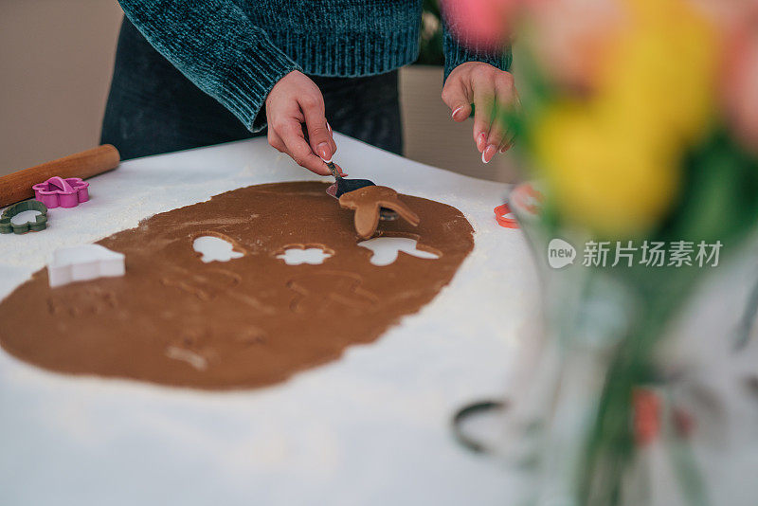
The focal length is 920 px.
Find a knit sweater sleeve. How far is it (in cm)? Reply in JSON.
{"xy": [470, 52], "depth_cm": 132.1}
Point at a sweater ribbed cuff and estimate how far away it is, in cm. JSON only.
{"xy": [255, 82], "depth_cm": 117.8}
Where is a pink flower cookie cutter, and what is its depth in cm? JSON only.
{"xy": [62, 192], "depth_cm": 109.3}
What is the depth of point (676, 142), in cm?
56.9
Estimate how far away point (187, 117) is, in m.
1.365
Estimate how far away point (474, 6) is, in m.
0.572
